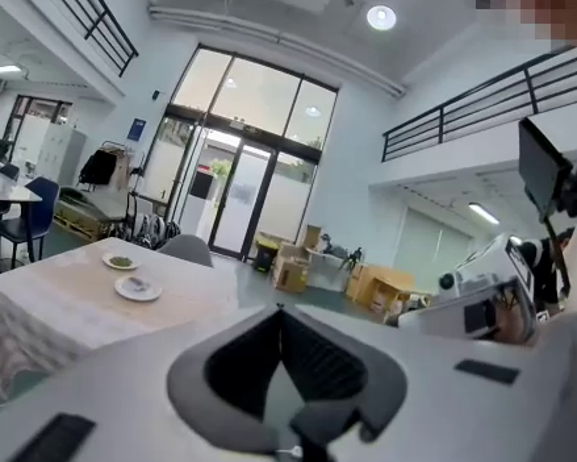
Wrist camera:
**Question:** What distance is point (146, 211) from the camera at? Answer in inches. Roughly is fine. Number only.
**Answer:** 102

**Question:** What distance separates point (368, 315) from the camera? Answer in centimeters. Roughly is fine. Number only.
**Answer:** 312

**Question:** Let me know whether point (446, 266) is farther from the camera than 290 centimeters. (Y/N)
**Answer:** Y

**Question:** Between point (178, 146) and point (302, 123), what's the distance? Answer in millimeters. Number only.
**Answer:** 2645

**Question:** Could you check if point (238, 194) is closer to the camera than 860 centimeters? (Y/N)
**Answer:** Y

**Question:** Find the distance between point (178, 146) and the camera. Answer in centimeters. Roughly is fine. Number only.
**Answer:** 342

